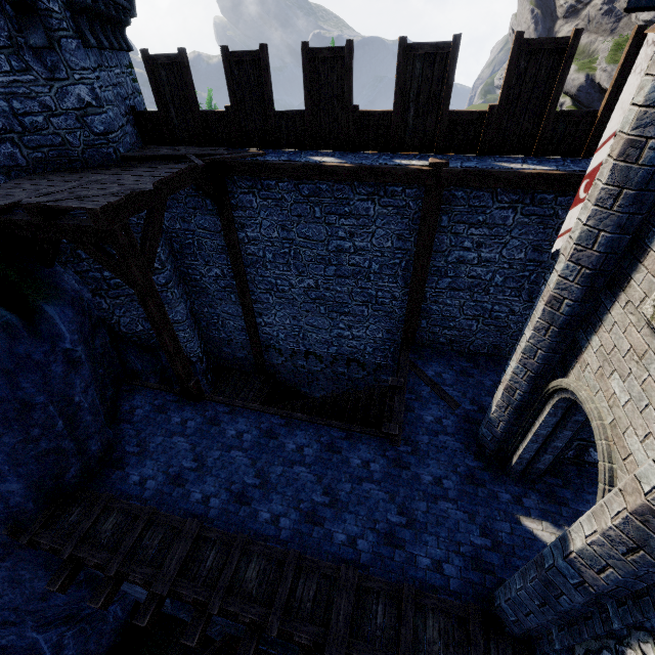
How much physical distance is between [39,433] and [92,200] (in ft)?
14.8

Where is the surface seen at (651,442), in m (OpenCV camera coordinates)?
(3.20, 1.14, 3.23)

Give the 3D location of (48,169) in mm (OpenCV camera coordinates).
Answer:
(-5908, -3350, 6938)

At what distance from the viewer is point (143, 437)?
7742 mm

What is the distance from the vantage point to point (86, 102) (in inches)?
254

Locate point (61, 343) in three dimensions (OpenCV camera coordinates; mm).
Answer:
(-5097, 304, 6285)

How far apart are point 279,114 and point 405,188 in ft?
11.6

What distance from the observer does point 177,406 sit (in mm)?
8398

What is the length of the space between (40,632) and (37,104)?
451 inches

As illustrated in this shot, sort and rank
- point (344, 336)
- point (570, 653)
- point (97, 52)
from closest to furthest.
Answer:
1. point (570, 653)
2. point (97, 52)
3. point (344, 336)

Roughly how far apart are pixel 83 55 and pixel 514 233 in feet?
30.5

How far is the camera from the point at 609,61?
37.3 m

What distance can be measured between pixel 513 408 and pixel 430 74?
6810 mm

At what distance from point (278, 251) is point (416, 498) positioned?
6830mm

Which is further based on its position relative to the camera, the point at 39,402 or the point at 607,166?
the point at 39,402

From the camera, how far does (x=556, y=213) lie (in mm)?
6766

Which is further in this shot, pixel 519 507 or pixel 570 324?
pixel 519 507

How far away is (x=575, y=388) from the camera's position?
4.50 metres

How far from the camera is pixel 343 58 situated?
22.5ft

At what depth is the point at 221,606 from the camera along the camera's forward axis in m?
5.29

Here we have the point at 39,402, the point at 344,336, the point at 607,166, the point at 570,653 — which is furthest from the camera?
the point at 344,336

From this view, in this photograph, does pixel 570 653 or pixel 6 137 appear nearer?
pixel 570 653

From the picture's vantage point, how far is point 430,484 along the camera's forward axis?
671 centimetres
